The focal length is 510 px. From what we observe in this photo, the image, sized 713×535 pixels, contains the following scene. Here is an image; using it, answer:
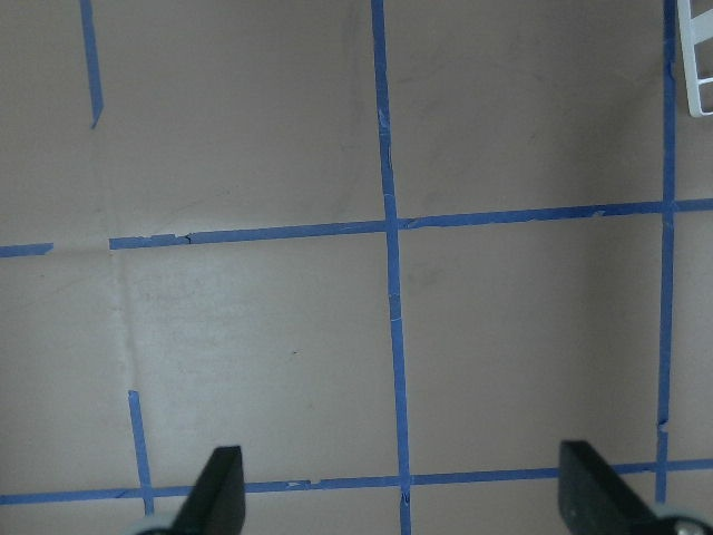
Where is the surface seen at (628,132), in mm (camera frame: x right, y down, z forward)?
(224, -111, 432)

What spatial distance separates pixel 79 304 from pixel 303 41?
0.998ft

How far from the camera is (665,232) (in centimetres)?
44.3

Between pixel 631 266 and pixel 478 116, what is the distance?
18.7 cm

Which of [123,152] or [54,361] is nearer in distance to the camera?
[123,152]

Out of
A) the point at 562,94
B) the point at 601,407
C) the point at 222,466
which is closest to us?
the point at 222,466

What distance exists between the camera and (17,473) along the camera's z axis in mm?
488

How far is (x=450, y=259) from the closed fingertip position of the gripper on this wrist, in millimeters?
305

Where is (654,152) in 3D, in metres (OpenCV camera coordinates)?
(0.246, -0.095, 0.433)

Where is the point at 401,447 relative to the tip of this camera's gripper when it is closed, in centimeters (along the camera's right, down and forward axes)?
(2.5, 11.0, 31.7)

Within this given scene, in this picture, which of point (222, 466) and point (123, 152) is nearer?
point (222, 466)

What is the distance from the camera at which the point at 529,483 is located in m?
0.479

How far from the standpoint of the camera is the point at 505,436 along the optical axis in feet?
1.552

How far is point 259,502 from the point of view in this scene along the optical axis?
1.599ft

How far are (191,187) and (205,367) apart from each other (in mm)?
162

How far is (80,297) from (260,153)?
0.208m

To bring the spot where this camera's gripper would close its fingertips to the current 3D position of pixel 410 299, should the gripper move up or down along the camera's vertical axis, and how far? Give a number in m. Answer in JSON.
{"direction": "up", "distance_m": 0.029}

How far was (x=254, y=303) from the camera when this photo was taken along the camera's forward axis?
0.459 metres

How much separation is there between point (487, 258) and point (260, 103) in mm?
235

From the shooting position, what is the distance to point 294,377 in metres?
0.469

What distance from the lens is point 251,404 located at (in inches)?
18.63

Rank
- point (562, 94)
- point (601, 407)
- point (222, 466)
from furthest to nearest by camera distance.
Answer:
point (601, 407) > point (562, 94) > point (222, 466)

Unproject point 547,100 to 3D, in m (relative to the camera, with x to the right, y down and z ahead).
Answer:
(0.154, -0.136, 0.429)

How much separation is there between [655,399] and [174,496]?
45.5 centimetres

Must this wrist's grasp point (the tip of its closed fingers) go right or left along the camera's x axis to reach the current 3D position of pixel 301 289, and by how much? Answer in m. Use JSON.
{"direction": "left", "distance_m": 0.065}

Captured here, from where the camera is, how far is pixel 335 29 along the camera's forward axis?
0.424 m
